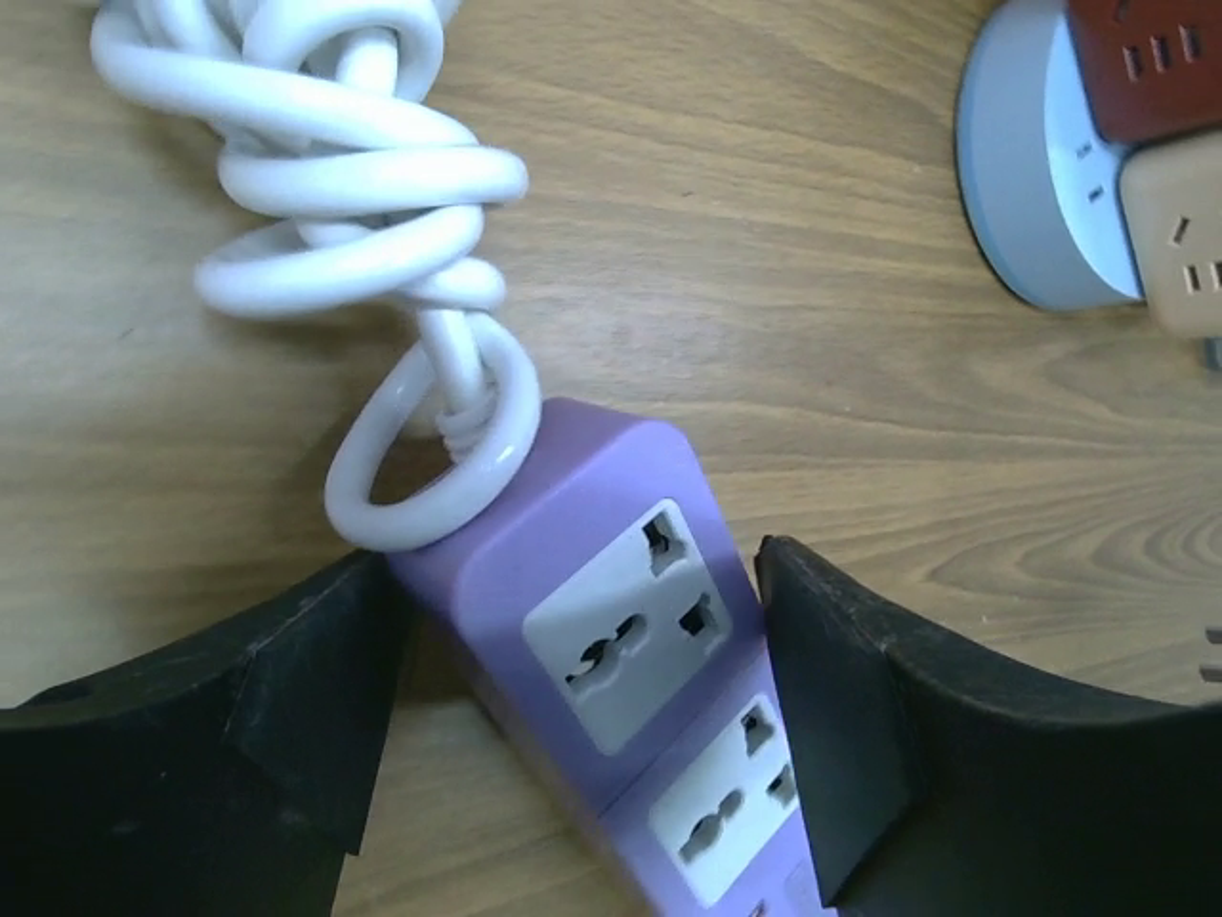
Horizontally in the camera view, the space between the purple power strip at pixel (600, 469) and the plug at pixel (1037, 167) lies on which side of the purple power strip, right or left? right
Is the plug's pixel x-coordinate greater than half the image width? yes
